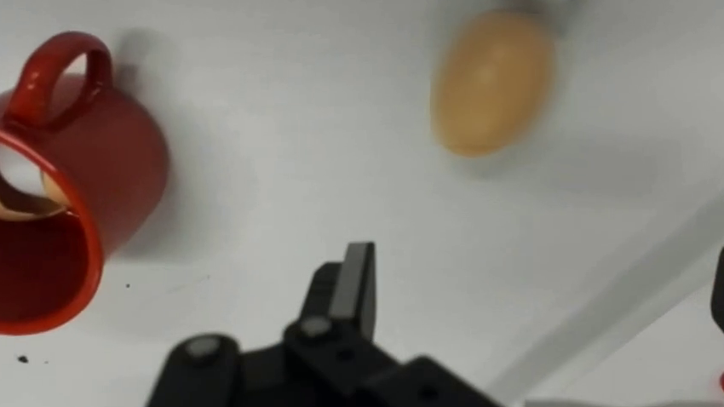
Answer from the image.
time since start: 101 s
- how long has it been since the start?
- it's been 101 s since the start.
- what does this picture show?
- it shows a tipped-over red mug and a tan, egg-like object on a whitish surface, with a black gripper in view.
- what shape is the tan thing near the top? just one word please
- oval
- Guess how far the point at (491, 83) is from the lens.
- ~24.1 centimeters
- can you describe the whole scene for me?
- a red mug lies on its side at the left of a pale surface, with something light-coloured inside it. a smooth tan egg-like object sits near the top, a bit blurry. black gripper parts poke in from the bottom and the right edge.
